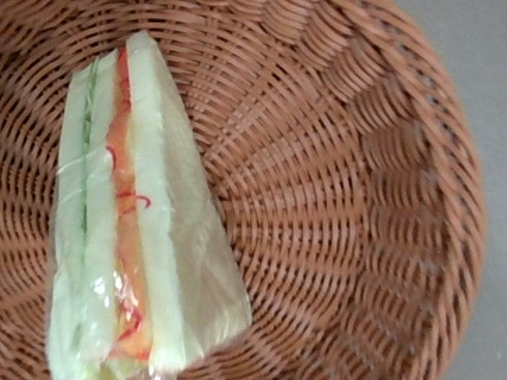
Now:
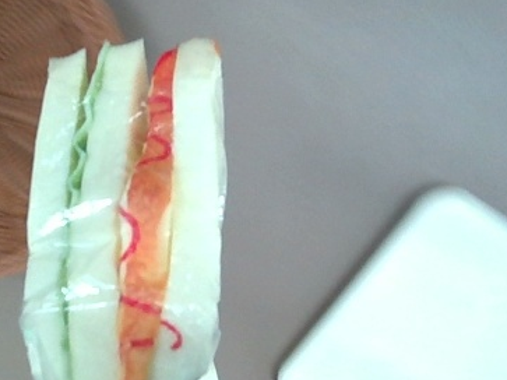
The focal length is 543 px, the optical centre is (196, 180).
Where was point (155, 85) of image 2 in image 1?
moved
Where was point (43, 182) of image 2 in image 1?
moved
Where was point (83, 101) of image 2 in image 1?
moved
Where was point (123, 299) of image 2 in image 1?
moved
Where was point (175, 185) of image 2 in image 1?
moved
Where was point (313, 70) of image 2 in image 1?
out of view
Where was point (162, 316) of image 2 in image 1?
moved
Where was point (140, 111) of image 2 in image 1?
moved
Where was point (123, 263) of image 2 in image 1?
moved
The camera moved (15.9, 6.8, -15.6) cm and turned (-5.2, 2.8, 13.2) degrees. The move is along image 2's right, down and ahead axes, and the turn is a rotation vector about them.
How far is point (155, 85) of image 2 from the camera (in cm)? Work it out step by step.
Match in image 1: it moved, so can't triangulate
Depth ≈ 14.1 cm
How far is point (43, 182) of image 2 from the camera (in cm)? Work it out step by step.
Match in image 1: it moved, so can't triangulate
Depth ≈ 13.8 cm
